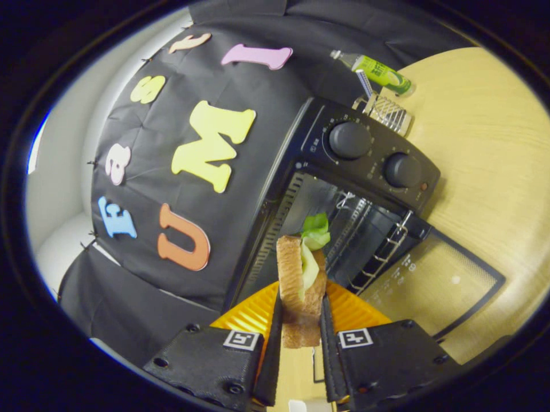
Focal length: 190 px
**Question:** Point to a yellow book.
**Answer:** not visible

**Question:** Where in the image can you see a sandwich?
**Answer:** (301, 292)

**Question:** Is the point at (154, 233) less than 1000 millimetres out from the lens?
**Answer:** yes

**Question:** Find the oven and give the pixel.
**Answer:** (370, 166)

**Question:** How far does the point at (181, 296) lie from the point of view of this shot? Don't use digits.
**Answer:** seven hundred seventy-four millimetres

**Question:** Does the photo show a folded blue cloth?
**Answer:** no

